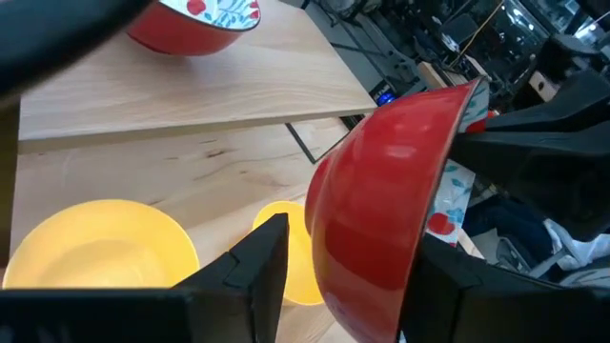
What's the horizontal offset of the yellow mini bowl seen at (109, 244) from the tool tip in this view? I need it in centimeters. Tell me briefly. I'd say 17.8 centimetres to the left.
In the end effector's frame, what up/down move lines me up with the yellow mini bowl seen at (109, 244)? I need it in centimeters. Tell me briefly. Shift 8.9 centimetres down.
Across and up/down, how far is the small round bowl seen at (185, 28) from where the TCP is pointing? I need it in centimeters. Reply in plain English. 8.4 centimetres to the left and 7.5 centimetres up, then it's aligned.
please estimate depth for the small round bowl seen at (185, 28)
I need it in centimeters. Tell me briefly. Its depth is about 18.5 centimetres.
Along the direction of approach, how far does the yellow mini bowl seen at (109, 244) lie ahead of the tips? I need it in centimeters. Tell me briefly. 12.6 centimetres forward.
